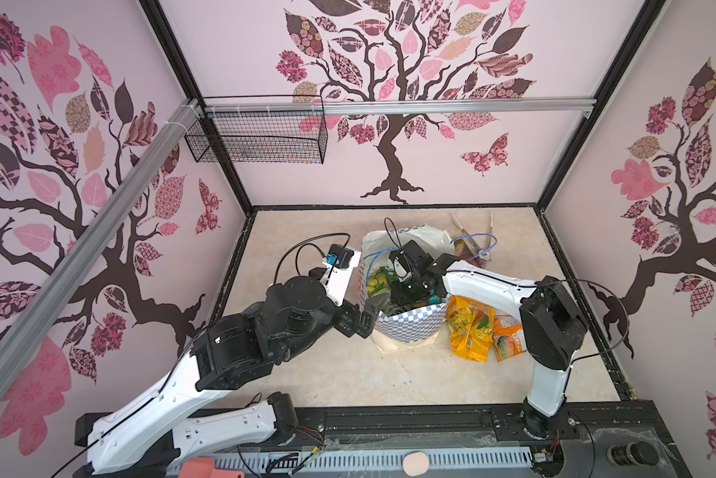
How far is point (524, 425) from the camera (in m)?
0.743
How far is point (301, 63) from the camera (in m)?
0.861
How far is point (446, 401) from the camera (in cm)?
80.3
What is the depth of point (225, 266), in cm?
111.8
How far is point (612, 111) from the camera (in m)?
0.912
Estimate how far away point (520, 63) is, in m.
0.864
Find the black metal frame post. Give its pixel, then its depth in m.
(167, 33), 0.768 m
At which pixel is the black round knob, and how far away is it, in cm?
(641, 452), 63.7 cm
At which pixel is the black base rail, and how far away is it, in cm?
(574, 451), 72.6 cm
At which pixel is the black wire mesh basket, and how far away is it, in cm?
(265, 126), 95.7 cm
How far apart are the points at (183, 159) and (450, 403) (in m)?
0.978
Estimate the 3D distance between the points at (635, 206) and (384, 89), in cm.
76.1
